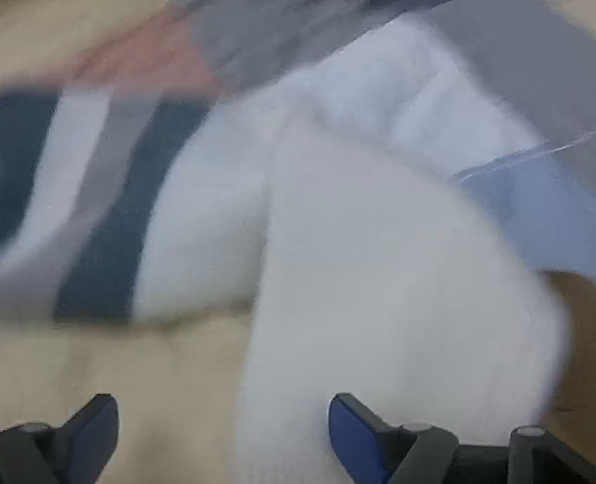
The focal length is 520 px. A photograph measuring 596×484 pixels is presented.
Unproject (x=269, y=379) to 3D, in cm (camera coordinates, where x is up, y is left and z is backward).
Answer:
(-4.7, 0.9, -17.4)

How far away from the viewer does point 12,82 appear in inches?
16.89

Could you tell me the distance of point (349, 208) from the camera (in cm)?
20.2

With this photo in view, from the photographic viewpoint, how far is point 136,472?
0.18m

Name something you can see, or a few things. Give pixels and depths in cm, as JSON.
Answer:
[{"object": "sleeve", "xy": [362, 303], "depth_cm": 18.0}]

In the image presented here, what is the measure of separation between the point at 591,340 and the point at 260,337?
128 millimetres

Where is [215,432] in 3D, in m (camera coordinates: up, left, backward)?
(-0.072, 0.030, -0.186)

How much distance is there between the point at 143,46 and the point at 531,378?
1.399 ft

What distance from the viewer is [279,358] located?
0.582ft

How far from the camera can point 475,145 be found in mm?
298

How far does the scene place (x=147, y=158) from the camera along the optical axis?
25.6 centimetres

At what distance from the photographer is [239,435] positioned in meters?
0.17

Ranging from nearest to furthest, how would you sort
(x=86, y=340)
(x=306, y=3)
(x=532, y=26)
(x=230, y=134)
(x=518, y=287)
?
(x=518, y=287)
(x=86, y=340)
(x=230, y=134)
(x=532, y=26)
(x=306, y=3)

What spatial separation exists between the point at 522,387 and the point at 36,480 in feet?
0.40

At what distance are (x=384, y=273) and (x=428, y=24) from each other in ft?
0.99

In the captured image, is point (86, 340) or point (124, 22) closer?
point (86, 340)

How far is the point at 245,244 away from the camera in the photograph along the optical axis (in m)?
0.22

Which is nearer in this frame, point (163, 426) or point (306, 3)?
point (163, 426)
